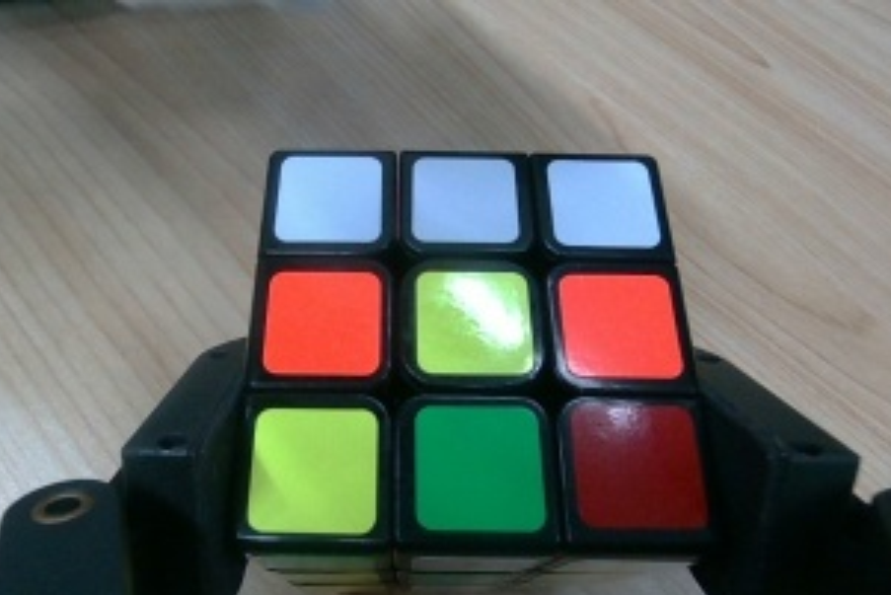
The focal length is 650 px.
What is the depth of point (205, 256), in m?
0.165
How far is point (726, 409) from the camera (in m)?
0.070
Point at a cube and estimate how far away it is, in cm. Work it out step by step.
Position in the image: (472, 347)
Edge pixels: (250, 371), (691, 371)
Apparent size = 691 - 250 = 441 px
Actual size ~ 4.9 cm
Depth = focal length * actual size / apparent size = 650 * 4.9 / 441 = 7.2 cm
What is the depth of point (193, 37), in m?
0.199
